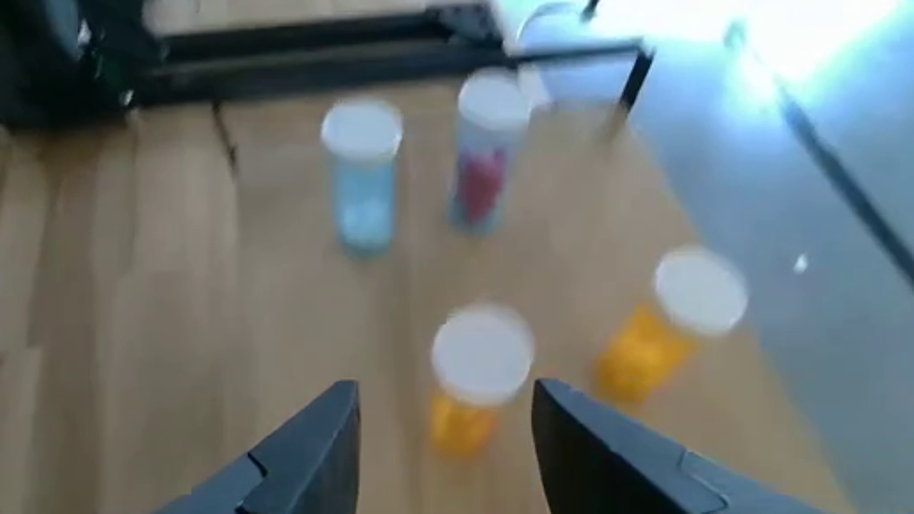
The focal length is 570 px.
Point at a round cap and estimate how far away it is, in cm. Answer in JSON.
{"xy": [698, 282], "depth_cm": 16.3}
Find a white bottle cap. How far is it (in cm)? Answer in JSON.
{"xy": [360, 133], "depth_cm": 19.2}
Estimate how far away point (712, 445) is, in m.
0.197
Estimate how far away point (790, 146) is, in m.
1.689
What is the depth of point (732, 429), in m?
0.200
